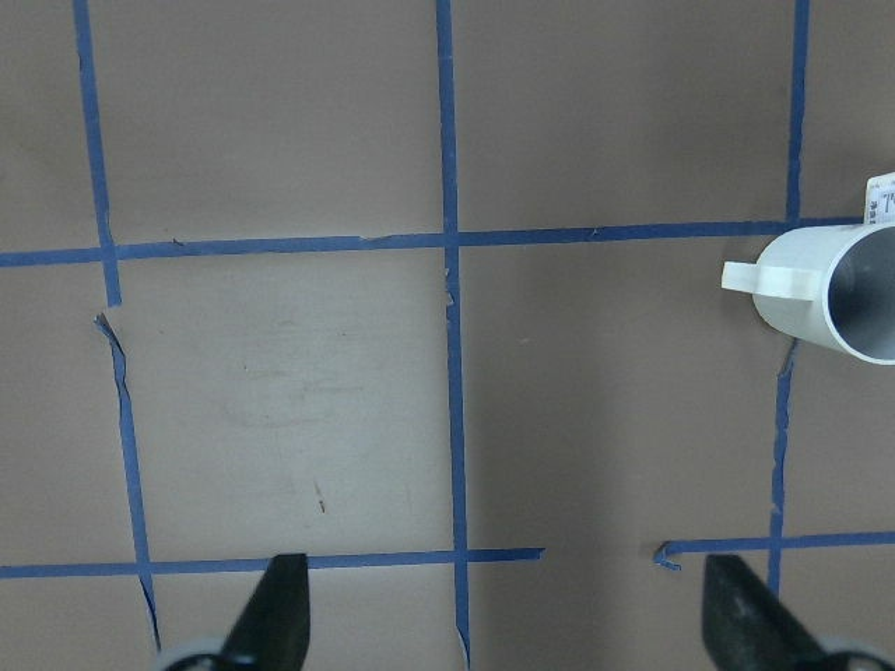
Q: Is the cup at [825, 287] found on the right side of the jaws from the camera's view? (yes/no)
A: yes
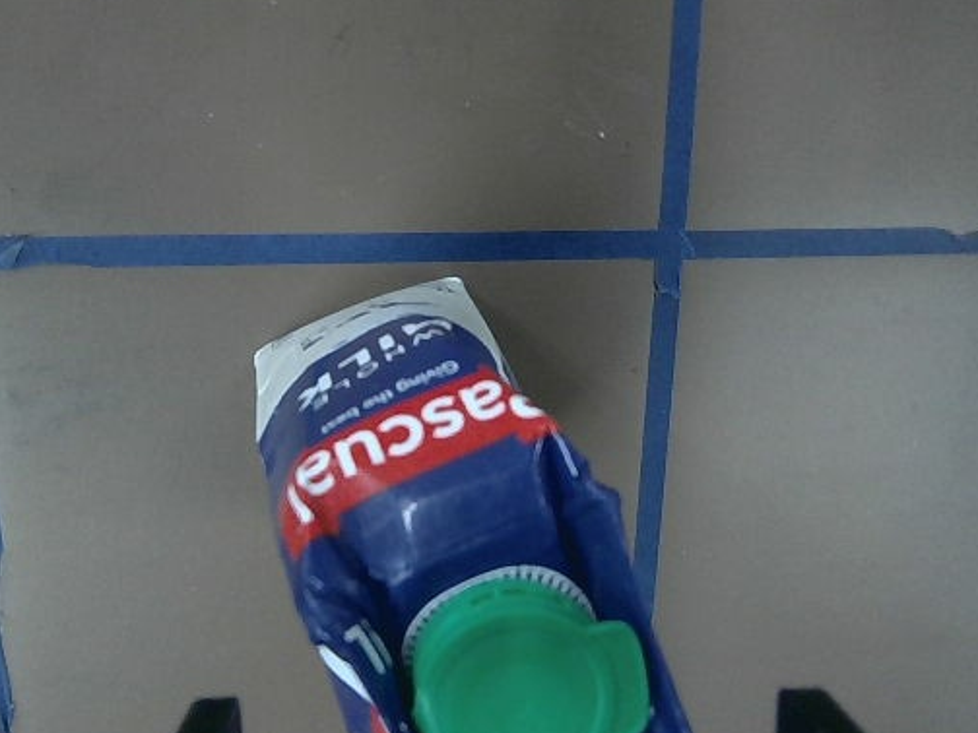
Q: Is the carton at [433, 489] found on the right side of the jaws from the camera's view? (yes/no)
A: no
